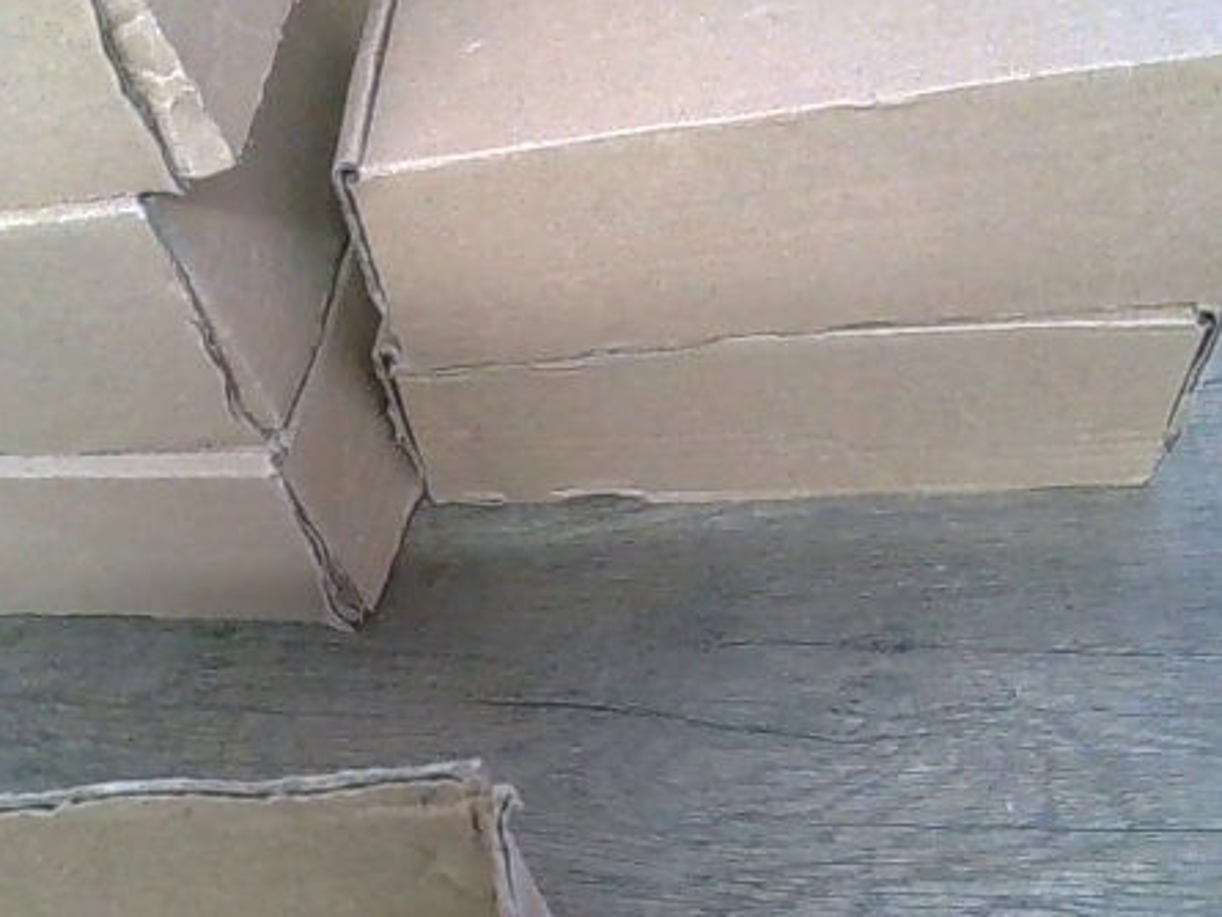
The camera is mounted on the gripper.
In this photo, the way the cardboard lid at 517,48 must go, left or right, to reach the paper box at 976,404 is right.
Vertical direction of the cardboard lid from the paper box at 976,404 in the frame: up
